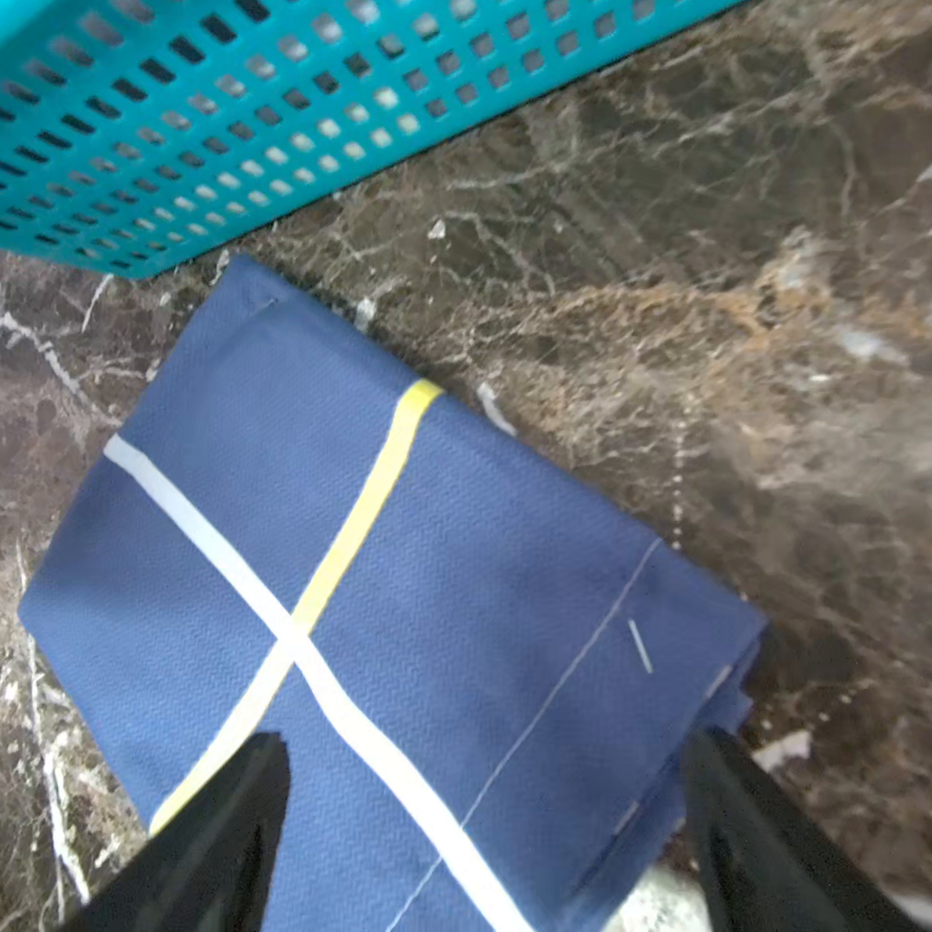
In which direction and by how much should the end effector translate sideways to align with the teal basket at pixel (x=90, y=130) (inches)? left by 4.4 in
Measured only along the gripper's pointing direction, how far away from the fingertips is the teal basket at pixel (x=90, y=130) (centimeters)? 11.1 cm
